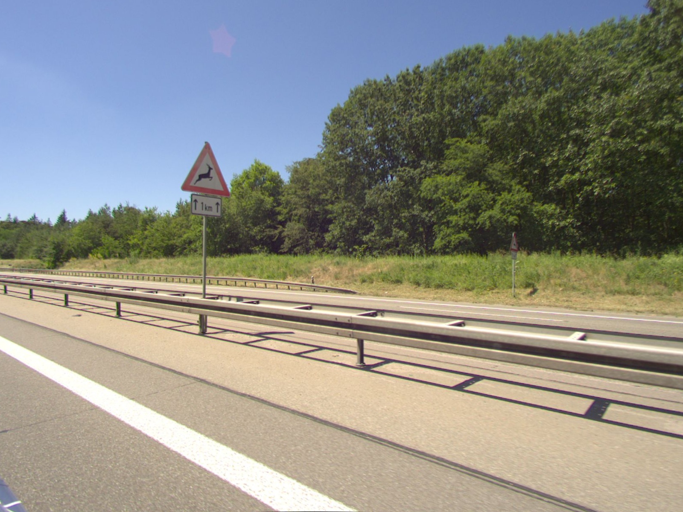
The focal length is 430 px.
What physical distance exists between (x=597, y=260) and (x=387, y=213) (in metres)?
20.7

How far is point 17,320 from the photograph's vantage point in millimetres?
9966

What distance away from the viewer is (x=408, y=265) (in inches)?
1228

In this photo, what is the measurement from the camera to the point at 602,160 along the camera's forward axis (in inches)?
1183

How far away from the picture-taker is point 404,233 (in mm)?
40352

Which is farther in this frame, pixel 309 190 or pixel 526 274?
pixel 309 190

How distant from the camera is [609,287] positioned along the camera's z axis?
2189cm

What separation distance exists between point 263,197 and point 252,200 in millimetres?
3091

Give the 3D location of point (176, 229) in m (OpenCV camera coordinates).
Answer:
(-28.20, -4.41, 71.28)

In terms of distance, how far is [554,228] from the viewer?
33794 millimetres

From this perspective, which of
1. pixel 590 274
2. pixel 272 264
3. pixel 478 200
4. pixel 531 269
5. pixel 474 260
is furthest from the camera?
pixel 272 264

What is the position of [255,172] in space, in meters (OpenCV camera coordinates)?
(-12.55, -11.95, 61.57)

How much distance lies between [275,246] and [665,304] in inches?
2004

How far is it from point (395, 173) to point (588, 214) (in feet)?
54.7

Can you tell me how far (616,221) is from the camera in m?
36.4

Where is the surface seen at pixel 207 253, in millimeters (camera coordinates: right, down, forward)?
(-19063, -354, 59207)

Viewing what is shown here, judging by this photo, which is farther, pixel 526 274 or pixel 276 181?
pixel 276 181

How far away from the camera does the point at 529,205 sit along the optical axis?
33309mm

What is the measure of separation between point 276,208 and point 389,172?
24.9 m

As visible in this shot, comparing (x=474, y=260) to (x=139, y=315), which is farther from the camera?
(x=474, y=260)

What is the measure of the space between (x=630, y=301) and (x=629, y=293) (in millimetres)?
894

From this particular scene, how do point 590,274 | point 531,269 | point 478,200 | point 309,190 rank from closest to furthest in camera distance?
point 590,274 < point 531,269 < point 478,200 < point 309,190

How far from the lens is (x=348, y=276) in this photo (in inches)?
1296
